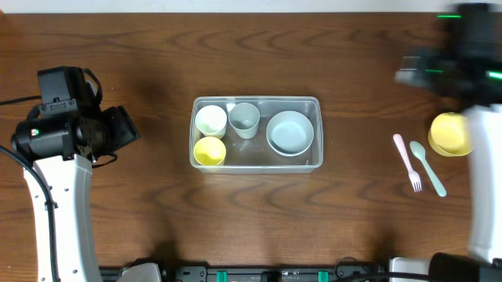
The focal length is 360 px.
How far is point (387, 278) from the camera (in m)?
0.693
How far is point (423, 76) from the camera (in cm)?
60.9
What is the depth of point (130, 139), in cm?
61.6
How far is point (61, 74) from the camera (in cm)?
48.7
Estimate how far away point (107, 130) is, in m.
0.581
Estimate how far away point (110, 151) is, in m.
0.621
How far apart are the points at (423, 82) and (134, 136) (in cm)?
50.8
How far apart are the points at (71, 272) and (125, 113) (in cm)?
31.9
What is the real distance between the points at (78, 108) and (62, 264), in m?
0.209
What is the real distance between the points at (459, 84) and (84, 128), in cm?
47.6
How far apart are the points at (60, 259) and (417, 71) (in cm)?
59.3
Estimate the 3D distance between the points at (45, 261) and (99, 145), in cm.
20.2
